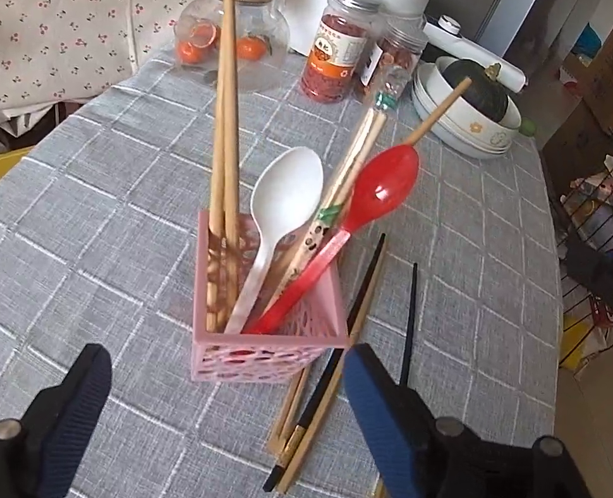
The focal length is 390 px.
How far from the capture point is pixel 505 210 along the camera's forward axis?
18.57 inches

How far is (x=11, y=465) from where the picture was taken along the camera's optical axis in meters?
0.05

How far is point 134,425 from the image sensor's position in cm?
21.7

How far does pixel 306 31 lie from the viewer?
0.45 metres

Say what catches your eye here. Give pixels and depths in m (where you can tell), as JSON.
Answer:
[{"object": "white spoon", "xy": [275, 226], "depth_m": 0.211}, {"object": "grey checked tablecloth", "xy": [92, 258], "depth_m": 0.264}, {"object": "red spoon", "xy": [361, 213], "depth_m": 0.200}, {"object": "pink perforated utensil holder", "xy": [266, 334]}]

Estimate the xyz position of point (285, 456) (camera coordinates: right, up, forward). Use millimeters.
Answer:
(-8, -139, 236)

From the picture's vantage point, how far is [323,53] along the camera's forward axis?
404 mm

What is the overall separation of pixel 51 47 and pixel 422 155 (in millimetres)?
541

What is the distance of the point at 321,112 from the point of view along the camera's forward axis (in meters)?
0.45

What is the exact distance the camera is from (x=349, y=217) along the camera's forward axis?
0.20 metres

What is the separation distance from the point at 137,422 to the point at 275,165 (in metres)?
0.18

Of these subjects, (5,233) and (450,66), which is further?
(450,66)

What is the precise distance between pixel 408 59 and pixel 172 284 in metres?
0.38

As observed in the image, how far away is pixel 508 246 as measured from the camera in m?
0.44

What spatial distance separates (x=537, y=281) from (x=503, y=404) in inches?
7.00

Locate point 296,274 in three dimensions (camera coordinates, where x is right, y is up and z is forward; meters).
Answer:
(-0.006, -0.014, 0.220)

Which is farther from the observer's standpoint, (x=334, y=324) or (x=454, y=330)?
(x=454, y=330)

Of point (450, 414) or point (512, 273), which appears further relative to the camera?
point (512, 273)
